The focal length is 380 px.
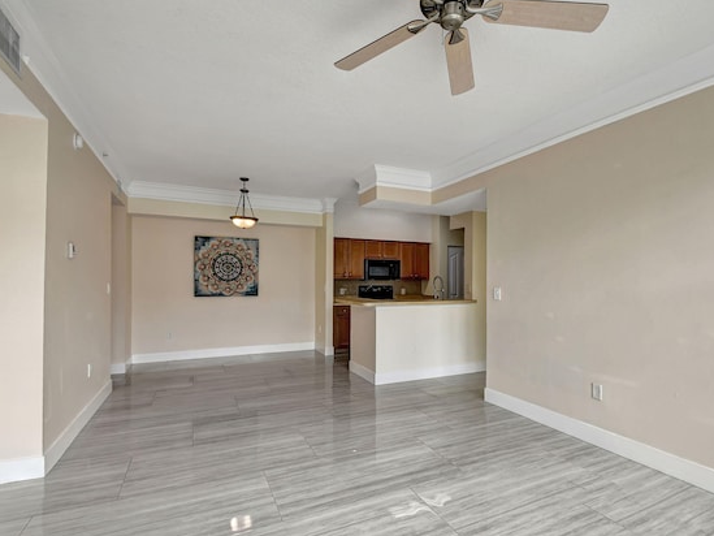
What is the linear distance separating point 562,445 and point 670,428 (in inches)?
28.8

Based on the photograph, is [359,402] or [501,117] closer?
[501,117]

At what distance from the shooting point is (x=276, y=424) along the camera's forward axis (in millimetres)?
3388

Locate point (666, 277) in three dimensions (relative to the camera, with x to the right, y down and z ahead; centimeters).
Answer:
(206, 7, 242)

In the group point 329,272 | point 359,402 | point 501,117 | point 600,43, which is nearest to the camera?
point 600,43

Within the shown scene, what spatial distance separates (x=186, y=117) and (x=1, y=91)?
1.26 m

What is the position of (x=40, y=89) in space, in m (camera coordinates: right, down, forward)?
(-1.93, -1.10, 2.41)

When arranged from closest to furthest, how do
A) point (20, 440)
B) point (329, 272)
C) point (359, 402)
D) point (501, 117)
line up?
point (20, 440), point (501, 117), point (359, 402), point (329, 272)

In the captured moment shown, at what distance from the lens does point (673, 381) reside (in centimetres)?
239

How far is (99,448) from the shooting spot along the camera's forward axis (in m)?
2.98

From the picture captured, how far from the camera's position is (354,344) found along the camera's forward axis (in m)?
5.31

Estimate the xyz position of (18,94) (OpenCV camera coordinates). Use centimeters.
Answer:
(-187, -96, 218)

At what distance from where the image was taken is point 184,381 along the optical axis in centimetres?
483

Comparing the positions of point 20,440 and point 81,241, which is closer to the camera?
point 20,440

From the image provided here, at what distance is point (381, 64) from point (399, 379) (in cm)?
356

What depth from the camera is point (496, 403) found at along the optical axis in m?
3.79

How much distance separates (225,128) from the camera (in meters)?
3.47

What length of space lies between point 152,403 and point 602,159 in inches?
186

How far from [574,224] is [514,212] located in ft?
2.23

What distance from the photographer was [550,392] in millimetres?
3228

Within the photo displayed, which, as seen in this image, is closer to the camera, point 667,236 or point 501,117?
point 667,236

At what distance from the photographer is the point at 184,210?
5768 mm

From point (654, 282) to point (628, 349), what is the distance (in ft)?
1.68
